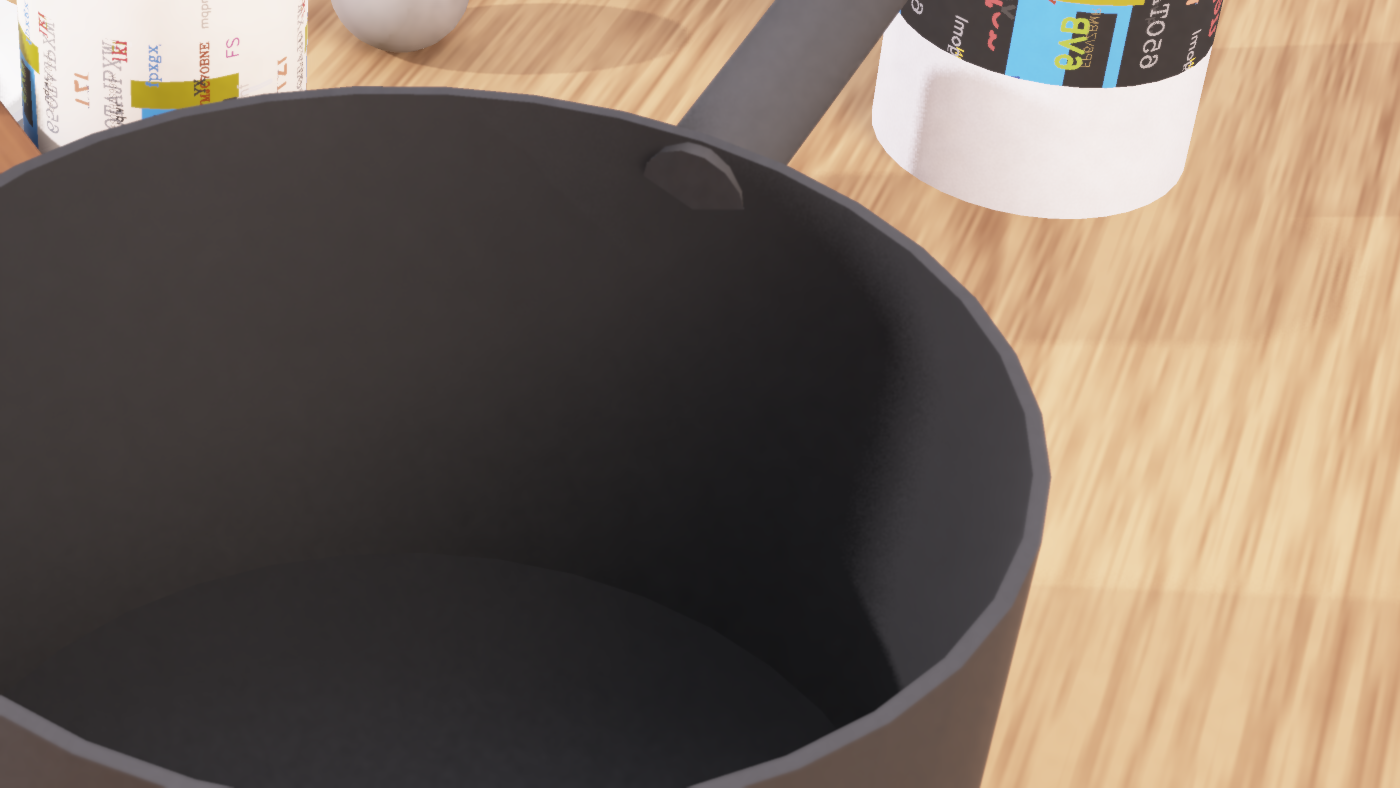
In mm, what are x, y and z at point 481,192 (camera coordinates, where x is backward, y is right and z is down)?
(-543, -43, -39)

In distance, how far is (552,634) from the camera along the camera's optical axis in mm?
576

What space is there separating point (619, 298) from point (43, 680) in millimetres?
137

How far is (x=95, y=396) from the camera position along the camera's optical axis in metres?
0.533

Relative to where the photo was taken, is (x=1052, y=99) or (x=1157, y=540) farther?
(x=1052, y=99)

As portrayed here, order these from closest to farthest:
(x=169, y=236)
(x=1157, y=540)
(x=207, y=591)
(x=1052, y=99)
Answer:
(x=169, y=236), (x=207, y=591), (x=1157, y=540), (x=1052, y=99)

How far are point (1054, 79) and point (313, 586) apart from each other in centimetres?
24.8

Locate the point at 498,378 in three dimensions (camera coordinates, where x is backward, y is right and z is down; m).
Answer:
(-0.567, -0.041, -0.003)

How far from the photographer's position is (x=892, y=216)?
0.730 m

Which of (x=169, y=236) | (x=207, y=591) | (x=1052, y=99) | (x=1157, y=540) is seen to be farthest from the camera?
(x=1052, y=99)

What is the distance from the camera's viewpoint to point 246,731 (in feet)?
1.783

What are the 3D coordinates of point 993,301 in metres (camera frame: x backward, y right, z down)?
(-0.702, 0.074, -0.023)

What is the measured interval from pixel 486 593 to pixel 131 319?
0.330 feet

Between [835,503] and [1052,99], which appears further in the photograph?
[1052,99]

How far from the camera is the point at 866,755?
0.399 meters

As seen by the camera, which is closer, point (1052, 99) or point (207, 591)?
point (207, 591)

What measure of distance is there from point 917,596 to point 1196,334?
0.669ft

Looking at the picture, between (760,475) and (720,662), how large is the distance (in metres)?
0.044

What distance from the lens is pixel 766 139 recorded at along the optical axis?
1.752ft

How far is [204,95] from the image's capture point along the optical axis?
62.2 cm

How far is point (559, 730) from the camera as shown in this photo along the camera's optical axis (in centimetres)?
55.2

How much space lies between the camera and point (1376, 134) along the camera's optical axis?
792mm

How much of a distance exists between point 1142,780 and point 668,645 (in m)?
0.101
